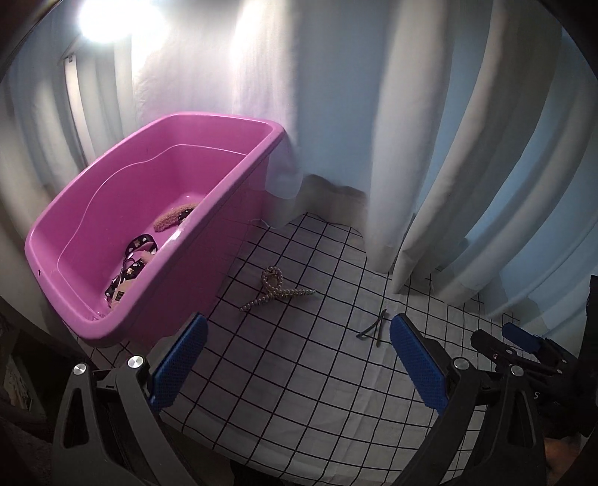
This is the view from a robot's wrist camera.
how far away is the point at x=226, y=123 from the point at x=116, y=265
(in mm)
About 313mm.
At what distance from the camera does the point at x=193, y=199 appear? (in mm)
The depth is 445mm.
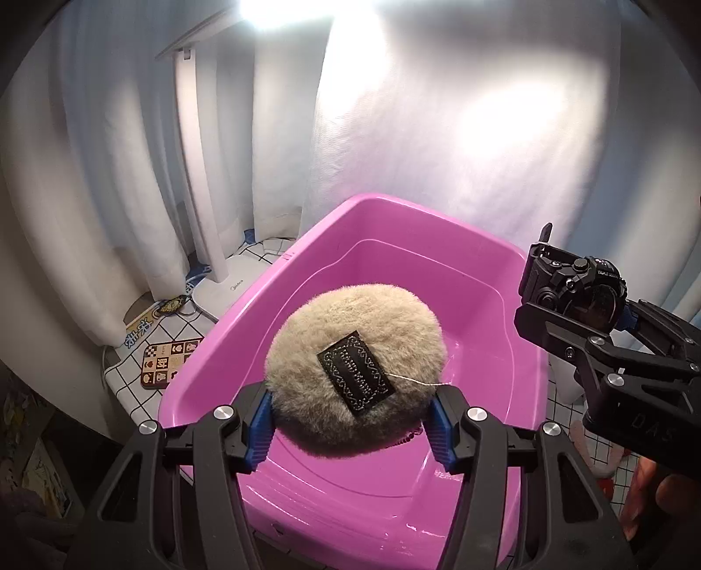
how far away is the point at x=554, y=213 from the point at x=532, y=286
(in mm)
About 187mm.
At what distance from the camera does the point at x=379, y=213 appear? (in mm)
The depth is 340mm.
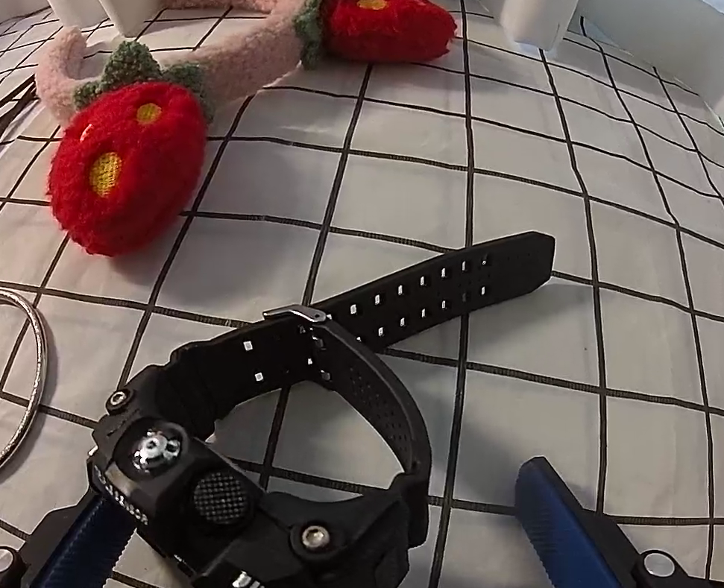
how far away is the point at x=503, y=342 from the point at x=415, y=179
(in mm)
About 67mm.
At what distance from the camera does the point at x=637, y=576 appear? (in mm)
The depth is 59mm.
